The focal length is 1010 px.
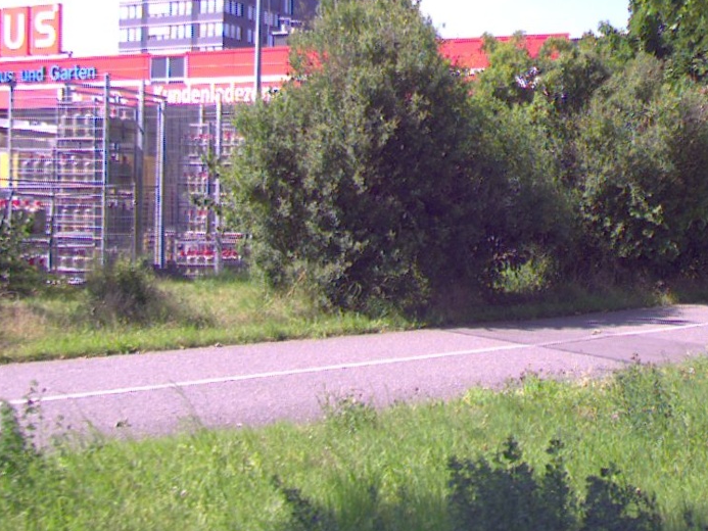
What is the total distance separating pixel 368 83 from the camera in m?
12.5

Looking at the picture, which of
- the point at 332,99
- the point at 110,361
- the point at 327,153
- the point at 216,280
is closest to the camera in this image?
the point at 110,361

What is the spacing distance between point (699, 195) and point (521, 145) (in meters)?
3.48

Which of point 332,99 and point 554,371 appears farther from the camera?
point 332,99

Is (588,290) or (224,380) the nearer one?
(224,380)

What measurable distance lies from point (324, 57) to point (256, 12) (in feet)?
51.1

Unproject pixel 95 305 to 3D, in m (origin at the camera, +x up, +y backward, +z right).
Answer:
(-0.42, -11.59, -2.86)

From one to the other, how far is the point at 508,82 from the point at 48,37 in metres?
47.7

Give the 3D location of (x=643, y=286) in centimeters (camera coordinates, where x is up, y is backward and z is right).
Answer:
(-33, -1627, 473)

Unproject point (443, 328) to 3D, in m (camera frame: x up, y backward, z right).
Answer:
(-0.73, -12.34, 1.12)

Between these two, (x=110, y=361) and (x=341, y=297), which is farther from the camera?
(x=341, y=297)

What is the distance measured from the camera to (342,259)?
41.2 feet

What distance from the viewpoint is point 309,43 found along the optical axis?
14.6 metres

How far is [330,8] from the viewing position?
14.0m

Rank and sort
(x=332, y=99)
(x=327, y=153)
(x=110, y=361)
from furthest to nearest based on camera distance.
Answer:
1. (x=332, y=99)
2. (x=327, y=153)
3. (x=110, y=361)

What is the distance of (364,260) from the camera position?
42.6ft

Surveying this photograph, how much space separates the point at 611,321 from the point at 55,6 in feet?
172

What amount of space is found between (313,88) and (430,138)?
1.61m

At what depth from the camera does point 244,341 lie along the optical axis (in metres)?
11.0

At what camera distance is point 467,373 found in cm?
898

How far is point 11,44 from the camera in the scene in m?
60.9

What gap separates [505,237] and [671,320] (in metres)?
2.65

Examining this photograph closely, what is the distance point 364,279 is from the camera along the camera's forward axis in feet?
42.5
